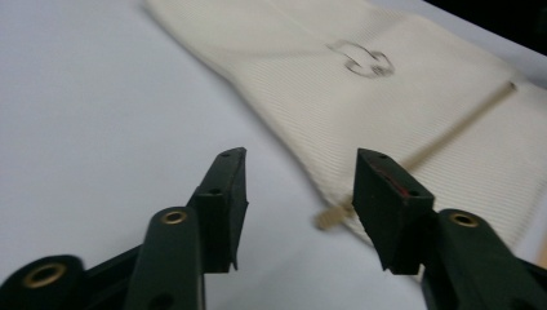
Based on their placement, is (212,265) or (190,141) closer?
(212,265)

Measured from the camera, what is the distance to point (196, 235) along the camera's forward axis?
2.43 inches

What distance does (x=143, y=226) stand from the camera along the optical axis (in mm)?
147

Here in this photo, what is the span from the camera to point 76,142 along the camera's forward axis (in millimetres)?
173

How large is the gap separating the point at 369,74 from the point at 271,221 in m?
0.201

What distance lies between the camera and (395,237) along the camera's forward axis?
0.240ft

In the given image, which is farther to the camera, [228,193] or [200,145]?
[200,145]

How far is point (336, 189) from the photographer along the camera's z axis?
0.603 feet

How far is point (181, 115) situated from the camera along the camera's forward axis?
0.204 metres

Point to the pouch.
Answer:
(388, 91)

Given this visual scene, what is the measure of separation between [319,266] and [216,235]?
3.73 inches

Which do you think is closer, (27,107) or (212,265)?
(212,265)

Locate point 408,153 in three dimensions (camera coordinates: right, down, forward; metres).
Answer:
(0.108, -0.002, 0.224)

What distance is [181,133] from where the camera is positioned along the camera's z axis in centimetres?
19.3

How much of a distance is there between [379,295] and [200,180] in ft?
0.389

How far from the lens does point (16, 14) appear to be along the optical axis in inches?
9.73

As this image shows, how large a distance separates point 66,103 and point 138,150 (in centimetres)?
6.7

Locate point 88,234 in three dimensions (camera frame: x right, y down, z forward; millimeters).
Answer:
(-93, 40, 140)
